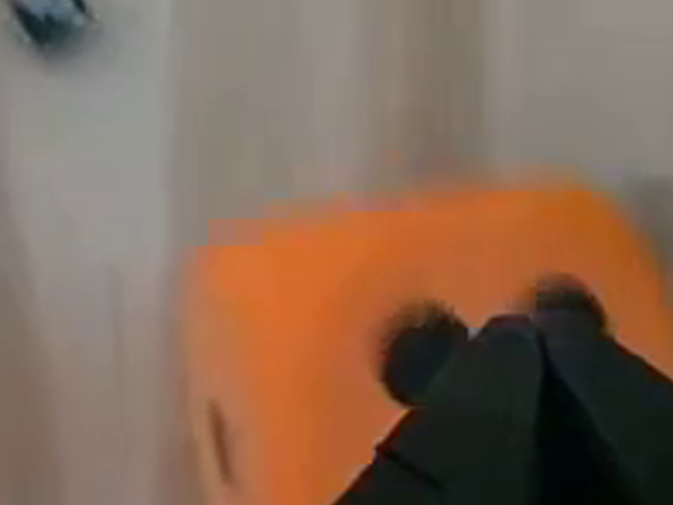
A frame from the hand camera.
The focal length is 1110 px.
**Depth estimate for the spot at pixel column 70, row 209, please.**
roughly 24.5 cm

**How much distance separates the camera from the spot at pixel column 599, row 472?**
roughly 7.9 cm

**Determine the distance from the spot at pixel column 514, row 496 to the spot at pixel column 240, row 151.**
roughly 19.3 cm

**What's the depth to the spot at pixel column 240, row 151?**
roughly 25.6 cm

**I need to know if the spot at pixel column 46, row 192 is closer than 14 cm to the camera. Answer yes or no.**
no

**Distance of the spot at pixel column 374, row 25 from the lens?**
roughly 26.6 cm

